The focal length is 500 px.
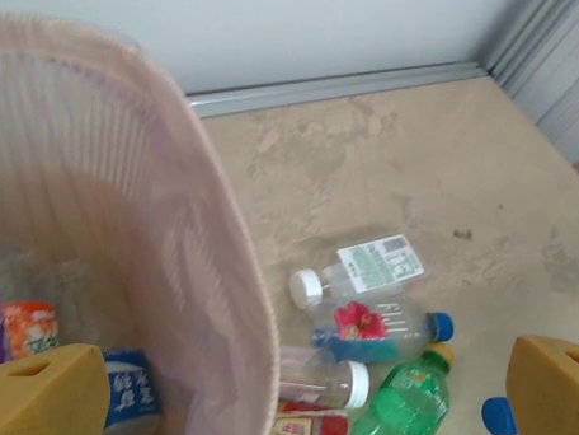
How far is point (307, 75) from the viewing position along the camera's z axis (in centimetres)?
82.5

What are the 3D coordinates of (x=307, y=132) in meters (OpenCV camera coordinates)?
(0.026, -0.118, 0.686)

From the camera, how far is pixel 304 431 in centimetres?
40.4

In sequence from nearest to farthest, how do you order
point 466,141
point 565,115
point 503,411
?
1. point 503,411
2. point 466,141
3. point 565,115

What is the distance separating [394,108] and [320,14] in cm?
18.5

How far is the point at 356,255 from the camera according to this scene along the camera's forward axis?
541mm

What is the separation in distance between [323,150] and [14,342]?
471mm

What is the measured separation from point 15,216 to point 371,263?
13.64 inches

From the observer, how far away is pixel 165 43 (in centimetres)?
64.0

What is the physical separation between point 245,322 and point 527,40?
92.7cm

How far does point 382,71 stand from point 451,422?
1.953 ft

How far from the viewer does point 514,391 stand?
0.306 ft

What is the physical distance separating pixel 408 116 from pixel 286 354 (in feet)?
1.522

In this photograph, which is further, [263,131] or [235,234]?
[263,131]

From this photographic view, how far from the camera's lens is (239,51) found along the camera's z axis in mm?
708

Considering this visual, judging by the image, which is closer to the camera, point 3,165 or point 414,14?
point 3,165

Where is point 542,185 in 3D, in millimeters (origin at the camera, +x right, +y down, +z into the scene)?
(404, -52, 776)

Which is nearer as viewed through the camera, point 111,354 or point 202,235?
point 202,235

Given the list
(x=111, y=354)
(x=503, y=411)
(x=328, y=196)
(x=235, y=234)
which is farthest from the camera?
(x=328, y=196)

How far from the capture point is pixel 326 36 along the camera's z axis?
0.763 meters

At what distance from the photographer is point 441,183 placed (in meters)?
0.707

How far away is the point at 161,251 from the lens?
283 millimetres

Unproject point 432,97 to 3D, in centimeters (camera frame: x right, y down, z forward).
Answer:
(24.3, -20.4, 82.3)
